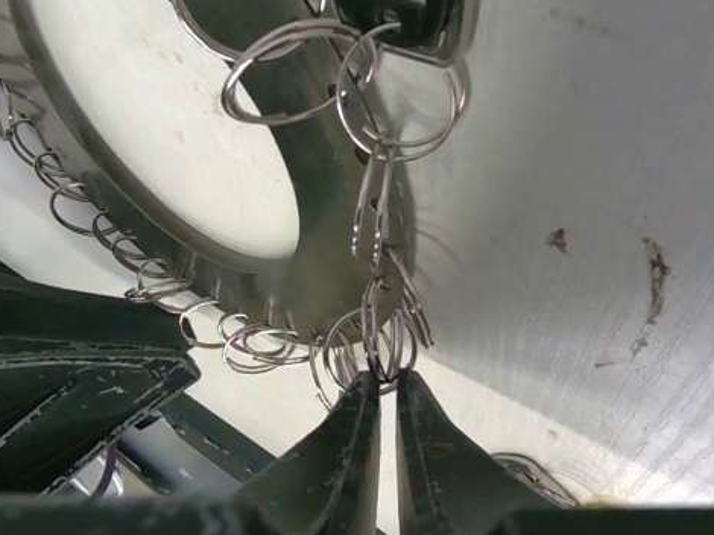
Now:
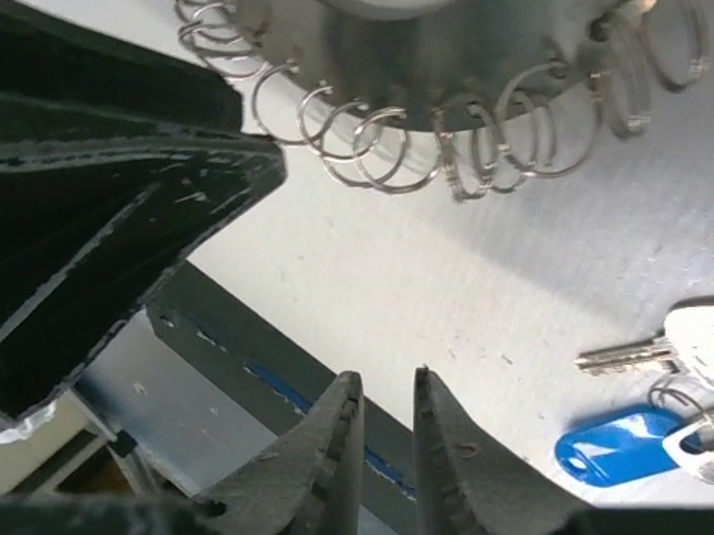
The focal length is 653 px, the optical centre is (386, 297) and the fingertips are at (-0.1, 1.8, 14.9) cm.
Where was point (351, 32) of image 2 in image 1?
[231, 278]
